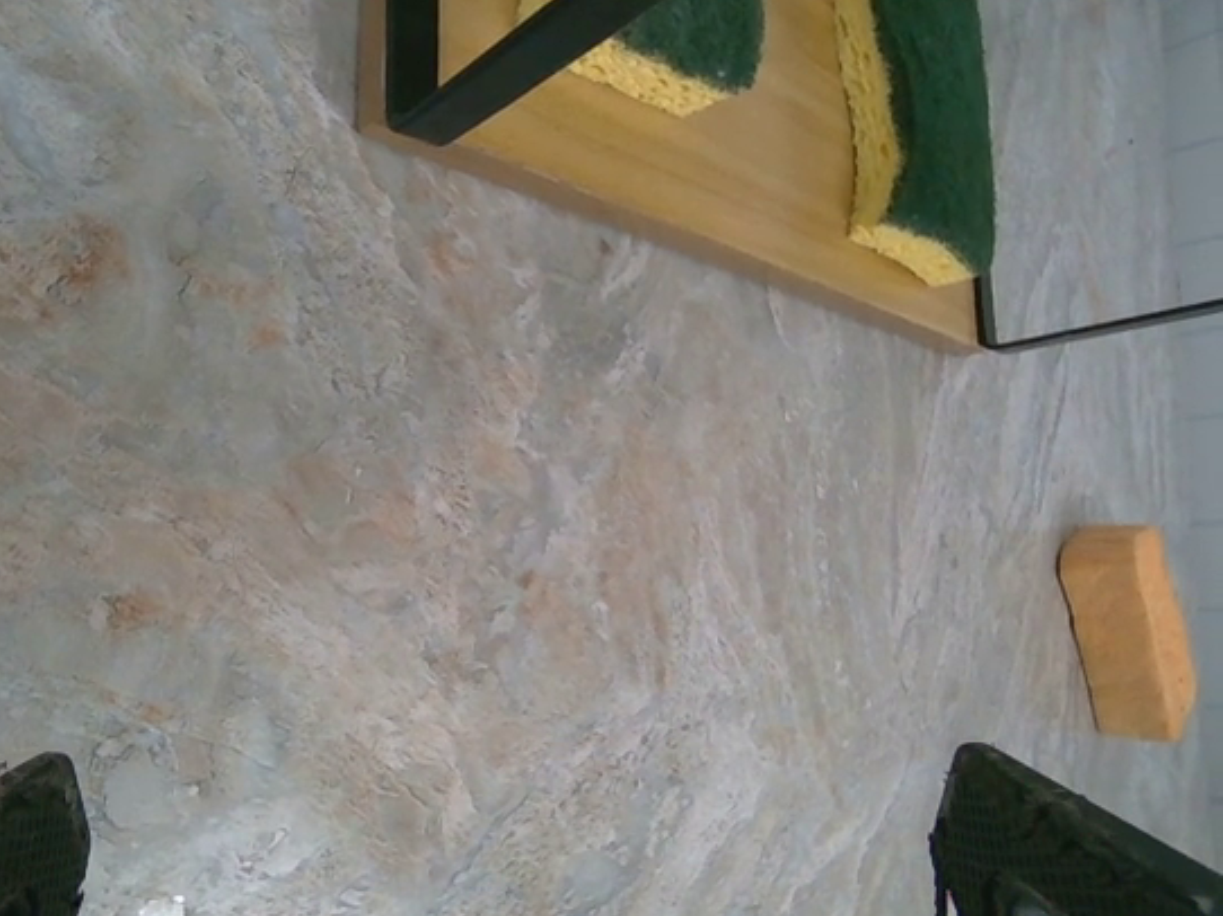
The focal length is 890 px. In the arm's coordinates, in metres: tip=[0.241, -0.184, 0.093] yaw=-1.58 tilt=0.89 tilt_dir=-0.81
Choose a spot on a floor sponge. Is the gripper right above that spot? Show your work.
Floor sponge: pixel (910, 28)
Going straight down, the gripper lands at: (197, 711)
Error right in the image ≈ 0.220 m
Error up in the image ≈ 0.204 m
Image right, in the arm's axes = (cos(yaw), sin(yaw)) = (cos(-1.58), sin(-1.58)) = (-0.009, -1.000)
Image up, in the arm's axes = (-sin(yaw), cos(yaw)) = (1.000, -0.009)
Move = error right * image right + error up * image up = 0.220 * (-0.009, -1.000) + 0.204 * (1.000, -0.009) = (0.202, -0.222) m
Goal = tip + move = (0.241, -0.184) + (0.202, -0.222) = (0.443, -0.406) m
Distance to move = sqrt(0.202^2 + (-0.222)^2) = 0.300 m
Lined up (within 0.02 m)? 0.300 >= 0.02, so no
